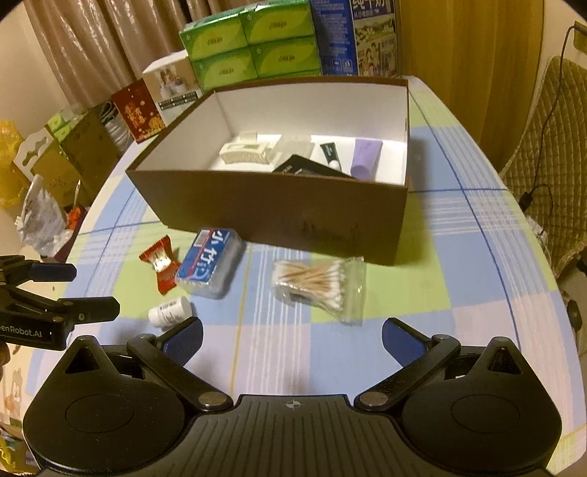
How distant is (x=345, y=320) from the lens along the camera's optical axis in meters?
0.258

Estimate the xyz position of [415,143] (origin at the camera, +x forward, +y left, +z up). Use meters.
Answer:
(0.398, -0.205, 0.184)

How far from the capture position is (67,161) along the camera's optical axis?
0.841 metres

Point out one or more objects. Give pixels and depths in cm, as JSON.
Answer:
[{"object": "lilac tube", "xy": [365, 158], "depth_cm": 35.8}, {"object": "black tube", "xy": [330, 152], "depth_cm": 40.4}, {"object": "cream clip", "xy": [244, 152], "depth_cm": 42.1}]

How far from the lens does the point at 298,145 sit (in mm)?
439

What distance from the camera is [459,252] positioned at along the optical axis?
0.276m

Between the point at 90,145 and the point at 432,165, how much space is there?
1397 mm

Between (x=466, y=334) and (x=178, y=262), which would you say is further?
(x=178, y=262)

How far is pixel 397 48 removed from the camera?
0.511 m

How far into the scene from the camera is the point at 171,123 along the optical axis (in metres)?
0.358

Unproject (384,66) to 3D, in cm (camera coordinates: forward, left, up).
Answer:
(51.5, -22.0, 44.6)

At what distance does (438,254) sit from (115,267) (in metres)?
0.455

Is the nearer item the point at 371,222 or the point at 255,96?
the point at 371,222

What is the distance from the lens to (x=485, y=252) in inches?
10.51

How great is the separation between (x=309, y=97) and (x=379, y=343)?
0.370 m

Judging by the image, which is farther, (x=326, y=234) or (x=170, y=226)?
(x=170, y=226)

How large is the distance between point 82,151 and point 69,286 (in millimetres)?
954

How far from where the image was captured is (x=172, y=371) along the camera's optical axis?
67 millimetres
